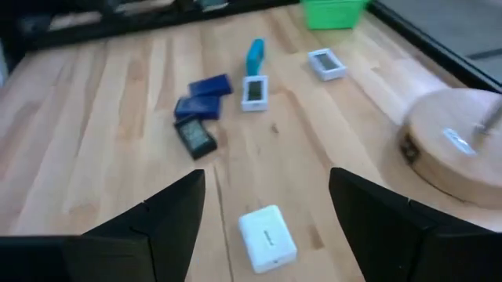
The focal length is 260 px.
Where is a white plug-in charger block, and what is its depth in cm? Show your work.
Position in the image: (271, 246)
Endpoints: (257, 211), (278, 266)
Apparent size = √((278 − 257)² + (266 − 211)²) = 59 px
Real size ≈ 4.8 cm
Distance from the camera = focal length × real size ÷ apparent size = 260 × 4.8 ÷ 59 = 21.2 cm
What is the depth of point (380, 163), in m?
0.282
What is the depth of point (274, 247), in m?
0.209
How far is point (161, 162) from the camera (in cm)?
31.5
